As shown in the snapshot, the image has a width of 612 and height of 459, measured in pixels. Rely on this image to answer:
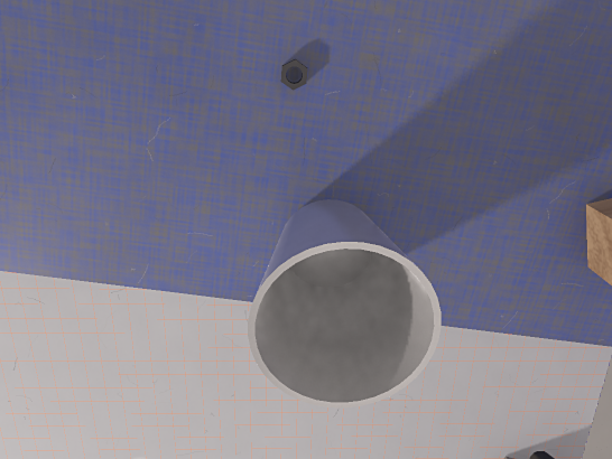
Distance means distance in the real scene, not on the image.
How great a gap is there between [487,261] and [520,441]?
0.488 ft

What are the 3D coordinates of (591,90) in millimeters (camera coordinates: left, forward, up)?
(-150, 263, 74)

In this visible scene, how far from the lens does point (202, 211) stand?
0.921 ft

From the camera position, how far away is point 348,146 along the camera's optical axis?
10.62 inches

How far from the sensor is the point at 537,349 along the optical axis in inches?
12.84

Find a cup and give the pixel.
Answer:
(341, 310)

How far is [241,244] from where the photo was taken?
28.9cm

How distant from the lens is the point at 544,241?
295 millimetres

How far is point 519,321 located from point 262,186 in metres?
0.182

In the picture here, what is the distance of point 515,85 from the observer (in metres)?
0.261

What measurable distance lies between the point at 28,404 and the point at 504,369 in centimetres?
31.3

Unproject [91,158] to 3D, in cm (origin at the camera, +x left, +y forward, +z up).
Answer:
(11.5, 26.7, 3.8)

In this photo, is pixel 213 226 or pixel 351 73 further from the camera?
pixel 213 226

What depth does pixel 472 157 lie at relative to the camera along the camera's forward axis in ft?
0.900

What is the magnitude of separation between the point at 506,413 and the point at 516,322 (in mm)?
74

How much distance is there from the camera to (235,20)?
244 millimetres

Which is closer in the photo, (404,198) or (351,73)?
(351,73)

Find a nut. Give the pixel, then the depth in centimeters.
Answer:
(298, 83), 25.0 centimeters
